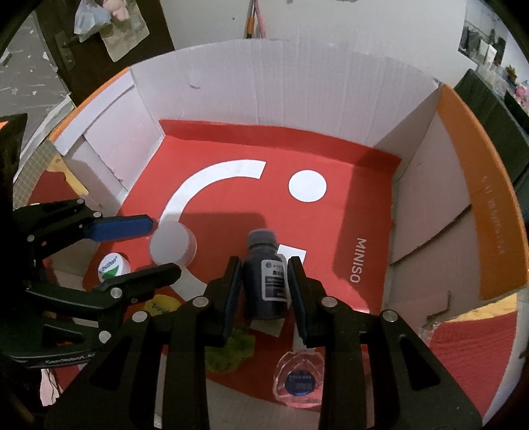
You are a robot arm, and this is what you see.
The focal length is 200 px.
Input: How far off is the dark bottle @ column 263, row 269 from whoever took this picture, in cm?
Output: approx. 10.1 centimetres
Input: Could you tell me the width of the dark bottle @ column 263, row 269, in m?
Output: approx. 0.022 metres
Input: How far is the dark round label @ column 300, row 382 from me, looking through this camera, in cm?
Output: approx. 8.2 centimetres
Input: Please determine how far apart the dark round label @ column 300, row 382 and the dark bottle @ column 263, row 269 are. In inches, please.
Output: approx. 2.8 inches
